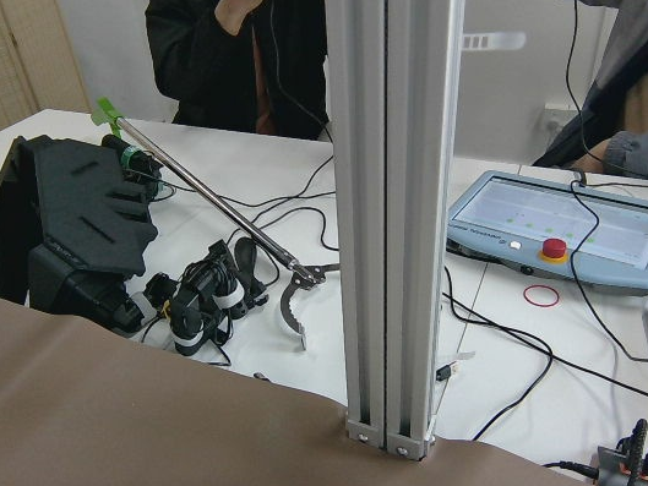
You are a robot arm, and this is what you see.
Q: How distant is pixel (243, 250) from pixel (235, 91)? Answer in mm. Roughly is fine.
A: Looks like 600mm.
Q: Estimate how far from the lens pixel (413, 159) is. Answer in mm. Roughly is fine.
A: Estimated at 305mm.
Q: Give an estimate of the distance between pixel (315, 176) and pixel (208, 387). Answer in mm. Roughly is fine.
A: About 615mm.
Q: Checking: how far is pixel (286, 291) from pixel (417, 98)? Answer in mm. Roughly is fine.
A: They're about 510mm apart.
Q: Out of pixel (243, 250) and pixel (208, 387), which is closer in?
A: Pixel (208, 387), by the look of it.
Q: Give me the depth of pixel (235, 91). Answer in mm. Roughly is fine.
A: It's roughly 1303mm from the lens.
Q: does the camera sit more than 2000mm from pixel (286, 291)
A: nope
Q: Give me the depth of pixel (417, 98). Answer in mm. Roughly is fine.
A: Maybe 285mm.
